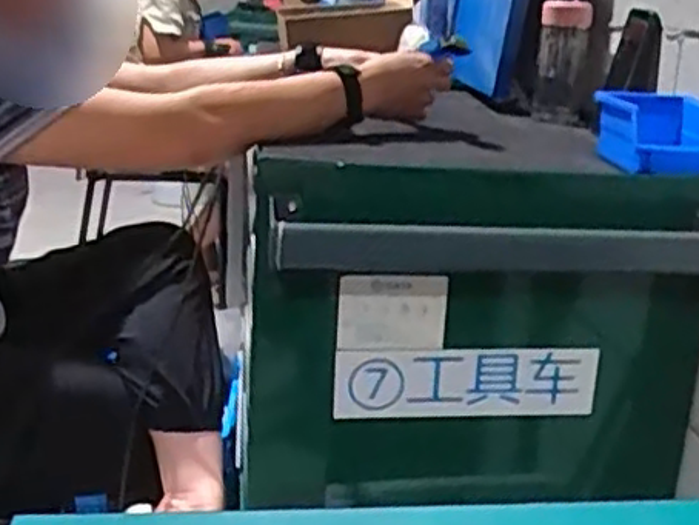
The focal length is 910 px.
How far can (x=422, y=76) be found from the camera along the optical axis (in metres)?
1.064

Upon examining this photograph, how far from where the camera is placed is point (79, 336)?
3.938 ft

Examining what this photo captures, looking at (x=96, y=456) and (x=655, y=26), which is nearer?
(x=655, y=26)

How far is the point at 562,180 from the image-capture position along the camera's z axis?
83.7cm

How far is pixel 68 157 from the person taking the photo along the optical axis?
91.4 centimetres

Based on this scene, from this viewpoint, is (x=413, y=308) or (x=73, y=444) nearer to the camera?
(x=413, y=308)

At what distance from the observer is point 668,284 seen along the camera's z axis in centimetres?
88.6

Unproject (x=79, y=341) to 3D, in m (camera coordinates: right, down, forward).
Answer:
(-0.354, 0.103, 1.205)

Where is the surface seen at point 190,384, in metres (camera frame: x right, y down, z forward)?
(-0.214, 0.163, 1.230)

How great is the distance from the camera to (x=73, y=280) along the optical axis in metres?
1.223

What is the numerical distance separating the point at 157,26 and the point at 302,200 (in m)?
2.037

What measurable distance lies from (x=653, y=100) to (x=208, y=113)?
1.559ft

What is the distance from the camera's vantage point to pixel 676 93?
0.985m

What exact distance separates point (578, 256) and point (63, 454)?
2.253 ft

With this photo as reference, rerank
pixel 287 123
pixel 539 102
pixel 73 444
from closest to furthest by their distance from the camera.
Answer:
pixel 287 123 < pixel 73 444 < pixel 539 102

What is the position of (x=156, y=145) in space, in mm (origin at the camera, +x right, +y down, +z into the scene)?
(-191, -116, 904)

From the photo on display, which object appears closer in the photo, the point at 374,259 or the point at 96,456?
the point at 374,259

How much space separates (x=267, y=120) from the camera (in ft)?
3.091

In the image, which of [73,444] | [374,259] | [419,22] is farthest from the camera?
[419,22]

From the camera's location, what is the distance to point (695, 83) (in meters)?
0.970

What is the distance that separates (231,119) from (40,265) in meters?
0.474

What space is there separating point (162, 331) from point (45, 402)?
0.573 feet

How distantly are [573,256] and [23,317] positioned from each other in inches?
29.54
